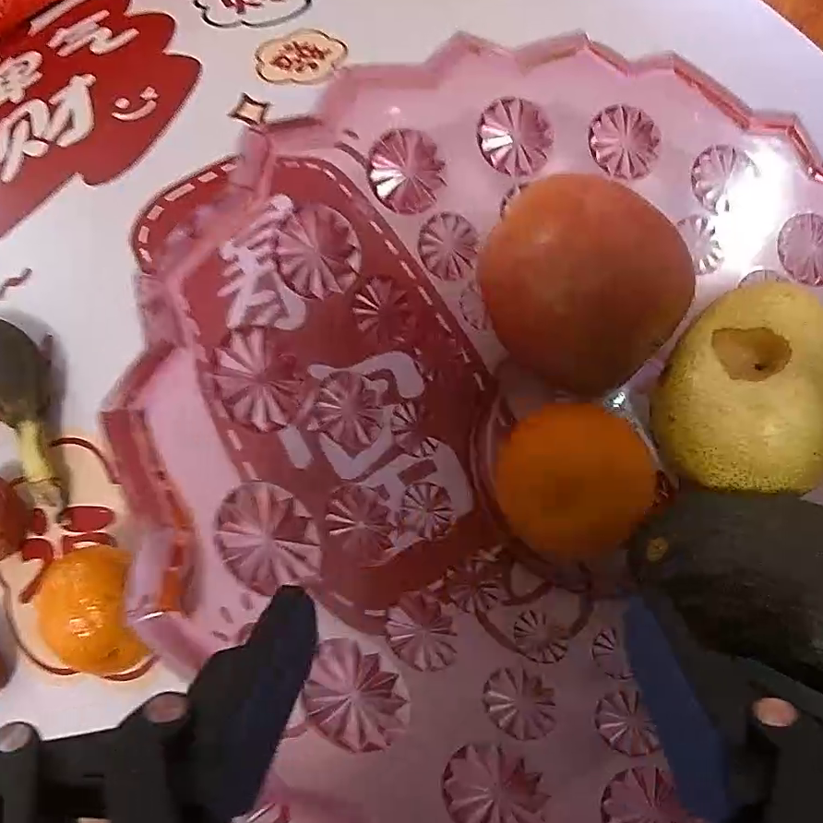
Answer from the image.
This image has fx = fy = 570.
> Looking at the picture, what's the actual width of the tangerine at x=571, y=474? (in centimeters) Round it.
Something like 4 cm.
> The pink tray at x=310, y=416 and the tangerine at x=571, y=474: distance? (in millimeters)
Close to 74 mm.
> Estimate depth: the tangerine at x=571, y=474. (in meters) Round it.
The camera is 0.14 m from the tangerine at x=571, y=474.
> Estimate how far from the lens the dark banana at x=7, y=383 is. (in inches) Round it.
The camera is 6 in from the dark banana at x=7, y=383.
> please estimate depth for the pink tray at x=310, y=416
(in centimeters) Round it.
The camera is 16 cm from the pink tray at x=310, y=416.
